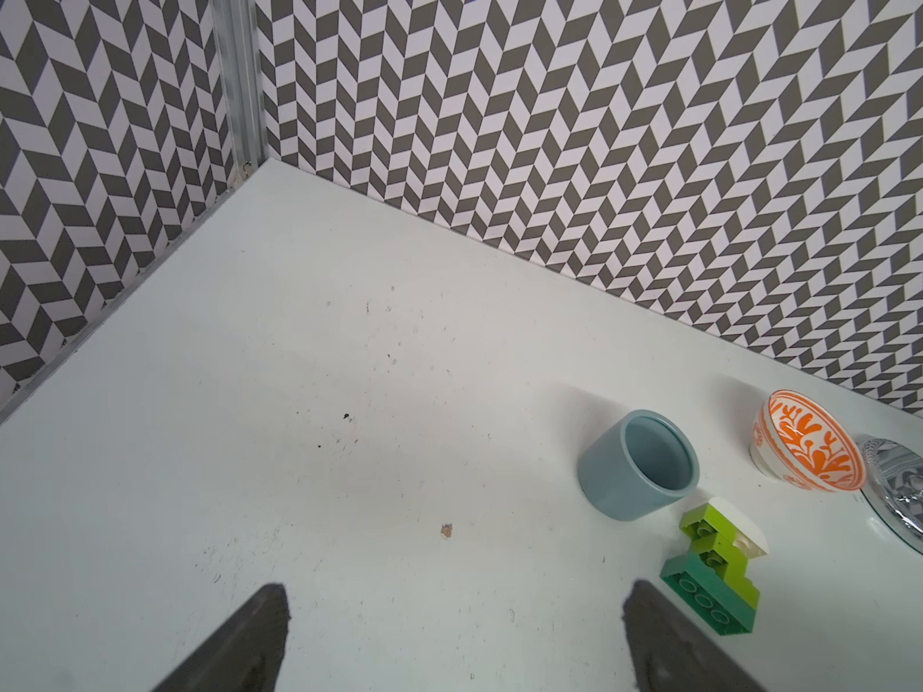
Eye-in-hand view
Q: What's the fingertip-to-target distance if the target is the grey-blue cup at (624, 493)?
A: 288 millimetres.
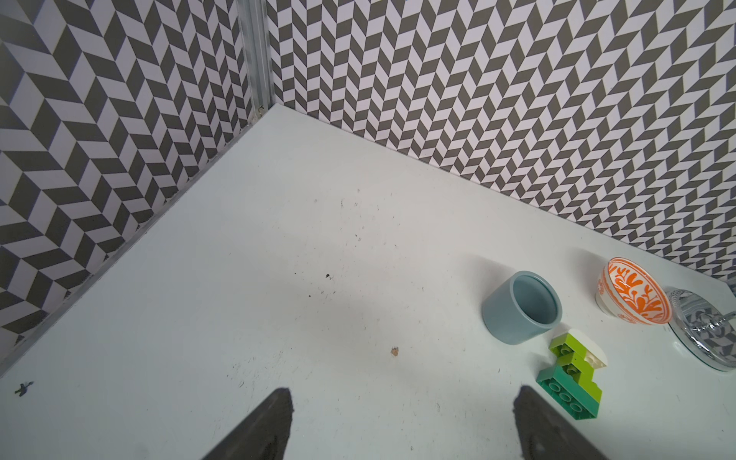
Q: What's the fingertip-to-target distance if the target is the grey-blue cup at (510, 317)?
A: 281 millimetres.
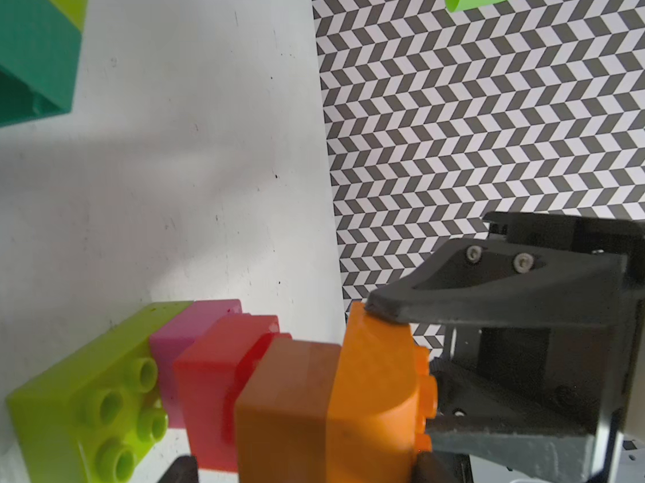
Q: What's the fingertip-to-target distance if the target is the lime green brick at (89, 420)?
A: 50 millimetres.
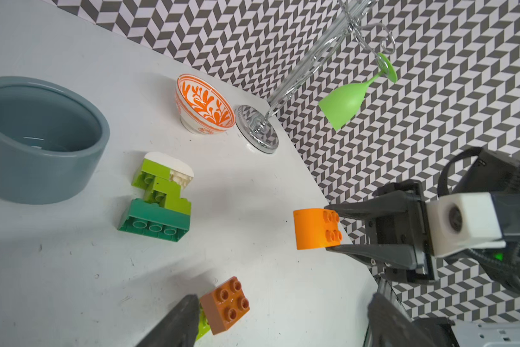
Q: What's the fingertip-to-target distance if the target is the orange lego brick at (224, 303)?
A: 117 millimetres.
